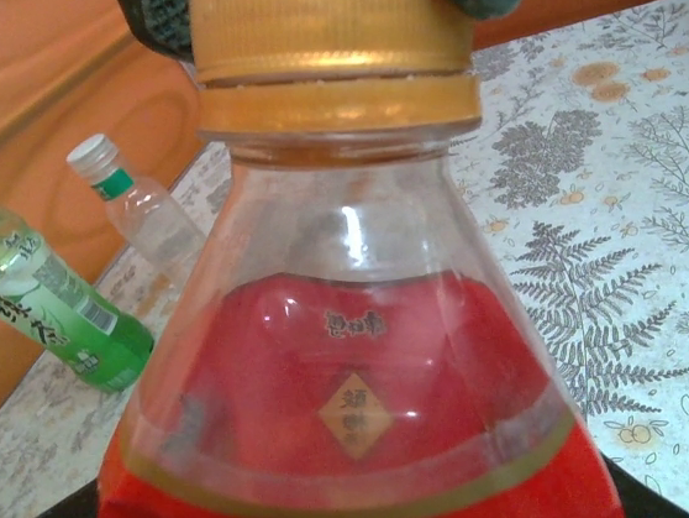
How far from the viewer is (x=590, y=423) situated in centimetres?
24.3

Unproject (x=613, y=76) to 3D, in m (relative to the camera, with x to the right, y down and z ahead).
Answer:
(0.249, -0.170, 0.436)

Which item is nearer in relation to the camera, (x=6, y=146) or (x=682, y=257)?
(x=682, y=257)

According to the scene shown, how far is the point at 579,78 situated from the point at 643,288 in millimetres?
264

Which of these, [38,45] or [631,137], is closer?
[631,137]

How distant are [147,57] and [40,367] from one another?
0.479m

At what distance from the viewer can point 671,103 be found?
377mm

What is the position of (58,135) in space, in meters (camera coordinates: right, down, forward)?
(-0.368, -0.159, 0.619)

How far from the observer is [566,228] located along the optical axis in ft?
1.108

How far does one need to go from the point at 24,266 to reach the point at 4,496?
0.659 ft

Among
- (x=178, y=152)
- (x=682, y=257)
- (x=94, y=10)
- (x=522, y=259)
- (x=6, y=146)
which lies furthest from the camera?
(x=178, y=152)

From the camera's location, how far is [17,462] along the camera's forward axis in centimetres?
42.4

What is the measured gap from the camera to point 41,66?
603 millimetres

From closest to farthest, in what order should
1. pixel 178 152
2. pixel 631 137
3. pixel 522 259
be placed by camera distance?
pixel 522 259 → pixel 631 137 → pixel 178 152

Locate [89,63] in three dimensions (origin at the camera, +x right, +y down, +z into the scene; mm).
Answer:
(-350, -268, 656)

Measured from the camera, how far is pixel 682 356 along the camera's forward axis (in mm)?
245

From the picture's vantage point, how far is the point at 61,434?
425mm

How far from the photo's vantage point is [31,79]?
0.593m

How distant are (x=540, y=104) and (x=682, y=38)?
136 millimetres

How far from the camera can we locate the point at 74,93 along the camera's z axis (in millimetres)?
638

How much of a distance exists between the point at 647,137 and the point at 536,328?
0.195 meters

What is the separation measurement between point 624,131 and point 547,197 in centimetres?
8.9

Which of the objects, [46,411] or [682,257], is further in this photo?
[46,411]
